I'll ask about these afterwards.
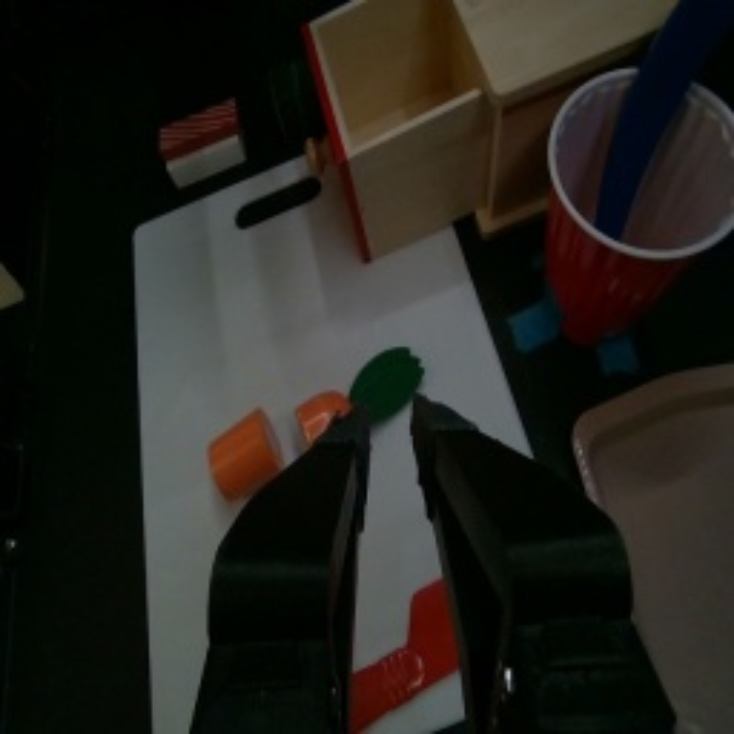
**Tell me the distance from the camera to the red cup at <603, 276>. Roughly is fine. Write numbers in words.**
ten inches

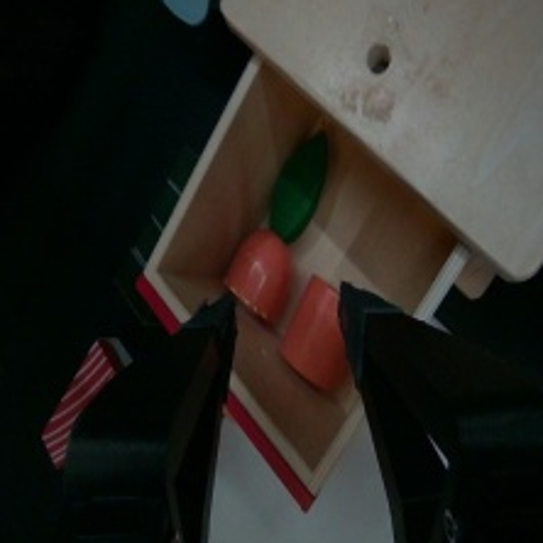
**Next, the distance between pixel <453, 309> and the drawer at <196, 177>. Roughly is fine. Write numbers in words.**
six inches

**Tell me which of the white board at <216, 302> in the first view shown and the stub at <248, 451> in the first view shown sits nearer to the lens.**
the stub

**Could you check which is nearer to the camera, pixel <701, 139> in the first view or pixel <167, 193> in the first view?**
pixel <701, 139> in the first view

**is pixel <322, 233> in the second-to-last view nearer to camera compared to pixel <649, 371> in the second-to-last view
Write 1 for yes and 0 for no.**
0

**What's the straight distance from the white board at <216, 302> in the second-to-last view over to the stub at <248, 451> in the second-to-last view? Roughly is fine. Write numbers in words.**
five inches

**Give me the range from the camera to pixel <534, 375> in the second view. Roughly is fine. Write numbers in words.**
eight inches

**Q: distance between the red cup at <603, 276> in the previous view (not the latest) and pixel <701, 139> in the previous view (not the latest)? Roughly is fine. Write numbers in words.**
three inches

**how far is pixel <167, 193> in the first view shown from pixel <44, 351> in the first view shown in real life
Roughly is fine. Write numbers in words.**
six inches

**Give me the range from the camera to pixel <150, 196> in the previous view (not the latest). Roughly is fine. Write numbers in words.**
seventeen inches

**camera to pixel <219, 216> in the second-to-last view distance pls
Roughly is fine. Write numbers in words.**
sixteen inches

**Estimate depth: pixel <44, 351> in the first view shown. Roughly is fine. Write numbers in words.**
sixteen inches

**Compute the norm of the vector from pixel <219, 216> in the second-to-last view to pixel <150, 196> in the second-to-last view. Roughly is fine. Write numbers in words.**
three inches

